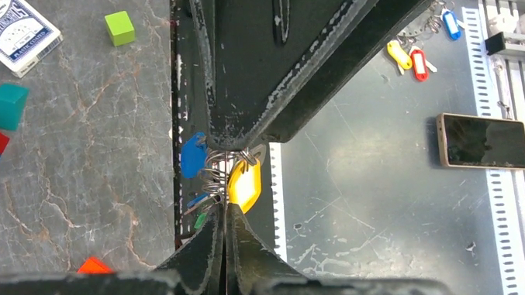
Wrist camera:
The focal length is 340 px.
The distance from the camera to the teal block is 334 millimeters.
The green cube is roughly 27 millimeters across.
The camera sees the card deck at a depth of 345 millimeters.
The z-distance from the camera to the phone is 494 millimeters.
